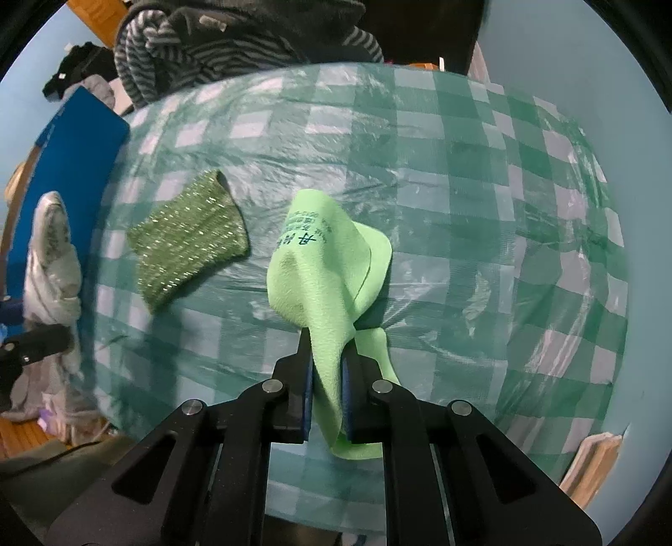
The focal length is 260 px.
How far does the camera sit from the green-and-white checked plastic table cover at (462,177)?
around 0.151 meters
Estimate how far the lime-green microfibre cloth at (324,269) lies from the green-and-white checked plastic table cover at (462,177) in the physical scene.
around 0.122 meters
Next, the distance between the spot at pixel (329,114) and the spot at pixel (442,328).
around 0.176 meters
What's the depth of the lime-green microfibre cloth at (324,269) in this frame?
around 0.108 meters
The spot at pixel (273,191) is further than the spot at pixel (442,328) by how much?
around 0.038 meters
